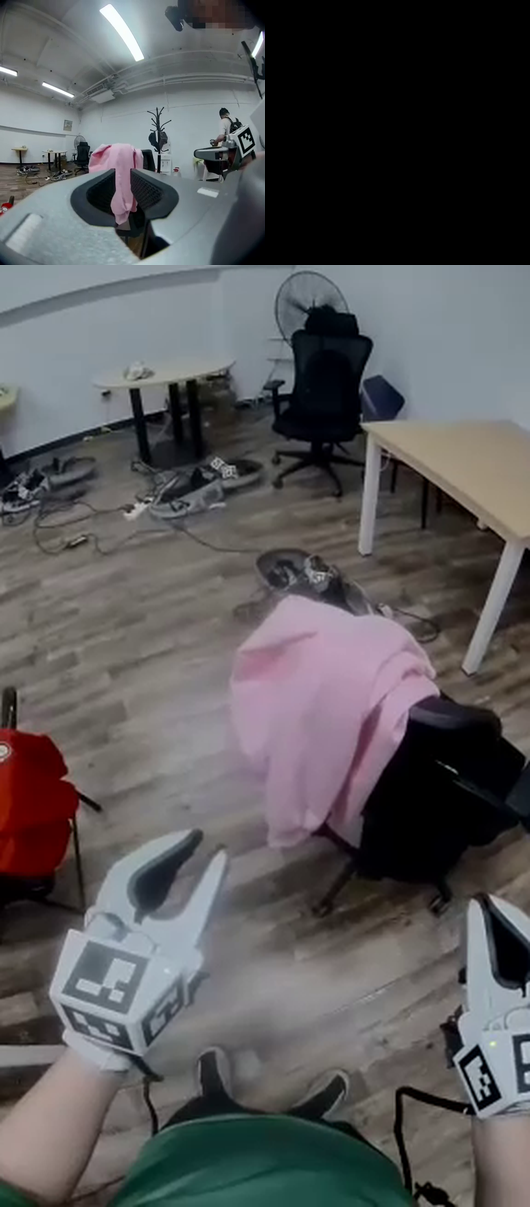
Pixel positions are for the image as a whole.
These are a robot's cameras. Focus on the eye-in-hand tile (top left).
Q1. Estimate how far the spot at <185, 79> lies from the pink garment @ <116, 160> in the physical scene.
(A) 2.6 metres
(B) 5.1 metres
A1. A

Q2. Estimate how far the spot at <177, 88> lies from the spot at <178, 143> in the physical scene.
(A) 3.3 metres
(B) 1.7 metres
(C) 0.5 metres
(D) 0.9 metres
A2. B

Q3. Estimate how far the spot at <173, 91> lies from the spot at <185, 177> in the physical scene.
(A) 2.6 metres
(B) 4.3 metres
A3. A

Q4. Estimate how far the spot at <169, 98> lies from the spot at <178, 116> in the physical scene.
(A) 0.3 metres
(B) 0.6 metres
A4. B

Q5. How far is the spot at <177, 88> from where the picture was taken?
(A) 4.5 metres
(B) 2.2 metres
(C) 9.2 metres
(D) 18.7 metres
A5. B

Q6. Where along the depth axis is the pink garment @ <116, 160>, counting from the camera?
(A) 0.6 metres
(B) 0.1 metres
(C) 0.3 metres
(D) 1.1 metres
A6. C

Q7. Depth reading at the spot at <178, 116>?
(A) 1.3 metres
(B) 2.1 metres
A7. B

